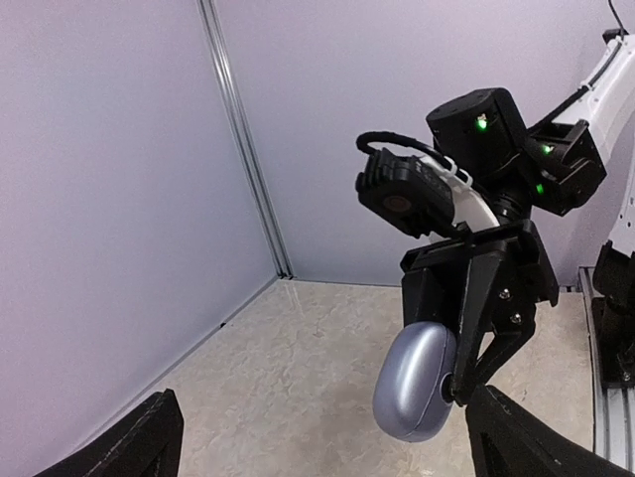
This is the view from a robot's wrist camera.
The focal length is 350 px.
Input: Estimate how far from the lens point [335, 446] is. Measure in cm.
Output: 39.2
Input: what is distance of point [523, 340] to the camera
Measure in cm.
Output: 18.0
Input: Who is nearer to the camera, point [570, 205] or point [143, 92]?
Output: point [570, 205]
Input: Is it point [564, 335] or point [407, 112] that's closer to the camera?
Output: point [564, 335]
Input: what depth is point [359, 410] at
Measure in cm.
Output: 44.0
Input: dist point [335, 446] to point [143, 92] in cm?
Output: 71.5
